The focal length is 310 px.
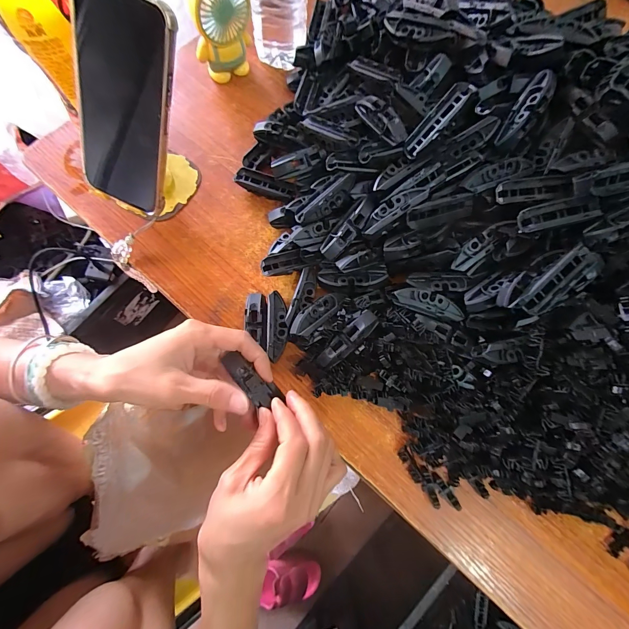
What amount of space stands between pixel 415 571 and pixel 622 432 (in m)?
0.572

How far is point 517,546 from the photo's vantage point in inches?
11.31

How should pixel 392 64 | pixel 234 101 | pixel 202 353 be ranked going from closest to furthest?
pixel 202 353, pixel 392 64, pixel 234 101

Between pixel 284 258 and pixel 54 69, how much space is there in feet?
0.907

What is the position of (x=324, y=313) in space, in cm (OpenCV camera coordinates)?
(1.0, -0.1, 30.9)

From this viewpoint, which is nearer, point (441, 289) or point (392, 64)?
point (441, 289)

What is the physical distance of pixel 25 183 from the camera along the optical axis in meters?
0.594

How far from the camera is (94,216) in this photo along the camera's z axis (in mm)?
347

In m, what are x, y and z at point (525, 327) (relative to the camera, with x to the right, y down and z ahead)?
(0.192, 0.012, 0.285)

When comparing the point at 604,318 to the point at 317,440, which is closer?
the point at 317,440

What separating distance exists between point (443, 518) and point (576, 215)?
0.981 ft

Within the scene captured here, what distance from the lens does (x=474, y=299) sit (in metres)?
0.299

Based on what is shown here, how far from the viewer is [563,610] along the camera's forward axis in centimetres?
27.6

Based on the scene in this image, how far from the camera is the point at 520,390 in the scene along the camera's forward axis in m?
0.279

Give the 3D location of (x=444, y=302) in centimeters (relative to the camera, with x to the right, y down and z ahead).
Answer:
(12.7, -1.2, 30.4)

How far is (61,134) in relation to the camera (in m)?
0.372

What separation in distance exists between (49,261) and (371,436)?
74.3 centimetres

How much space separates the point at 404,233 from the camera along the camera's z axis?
306 mm

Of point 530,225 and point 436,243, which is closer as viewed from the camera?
point 530,225

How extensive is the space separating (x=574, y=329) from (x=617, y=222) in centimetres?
9.9

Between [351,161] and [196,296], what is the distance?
218 mm

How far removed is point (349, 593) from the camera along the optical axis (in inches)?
29.01

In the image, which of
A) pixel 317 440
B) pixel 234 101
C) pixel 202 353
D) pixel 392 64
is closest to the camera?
pixel 317 440
